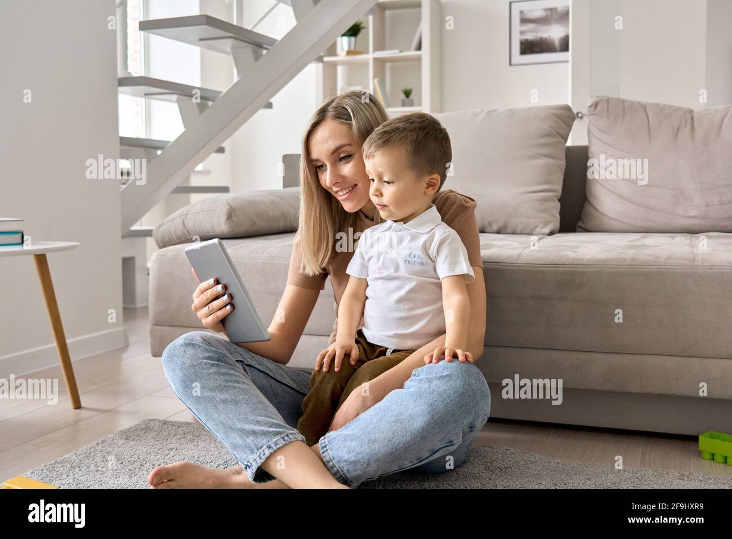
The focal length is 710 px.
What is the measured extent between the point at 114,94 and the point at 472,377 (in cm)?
221

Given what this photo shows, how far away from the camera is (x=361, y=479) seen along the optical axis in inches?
48.3

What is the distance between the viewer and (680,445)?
166 cm

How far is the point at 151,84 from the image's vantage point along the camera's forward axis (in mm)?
3074

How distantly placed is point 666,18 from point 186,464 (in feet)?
11.9

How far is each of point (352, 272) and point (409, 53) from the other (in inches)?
141

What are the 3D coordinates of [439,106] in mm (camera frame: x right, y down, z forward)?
(506, -1119, 4914)

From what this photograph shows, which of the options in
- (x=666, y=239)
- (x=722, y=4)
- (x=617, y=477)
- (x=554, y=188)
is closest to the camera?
(x=617, y=477)

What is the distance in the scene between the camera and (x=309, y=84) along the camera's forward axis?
5.10 meters

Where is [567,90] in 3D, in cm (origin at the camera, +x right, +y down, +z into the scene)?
(130, -116, 462)

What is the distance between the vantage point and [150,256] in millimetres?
4840

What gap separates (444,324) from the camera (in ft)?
4.54

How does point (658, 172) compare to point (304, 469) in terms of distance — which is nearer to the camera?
point (304, 469)

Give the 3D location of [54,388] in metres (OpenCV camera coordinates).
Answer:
(-0.99, 0.38, 2.27)

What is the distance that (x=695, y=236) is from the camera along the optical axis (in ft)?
6.72

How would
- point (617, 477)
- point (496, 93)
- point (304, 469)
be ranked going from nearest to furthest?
point (304, 469), point (617, 477), point (496, 93)

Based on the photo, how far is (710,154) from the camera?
2188 mm

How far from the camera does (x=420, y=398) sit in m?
1.20

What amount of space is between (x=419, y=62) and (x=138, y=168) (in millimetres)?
2411

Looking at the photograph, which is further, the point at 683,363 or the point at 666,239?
the point at 666,239

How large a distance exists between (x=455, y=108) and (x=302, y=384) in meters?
3.71

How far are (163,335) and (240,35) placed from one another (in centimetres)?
160

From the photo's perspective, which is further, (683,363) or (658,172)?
(658,172)
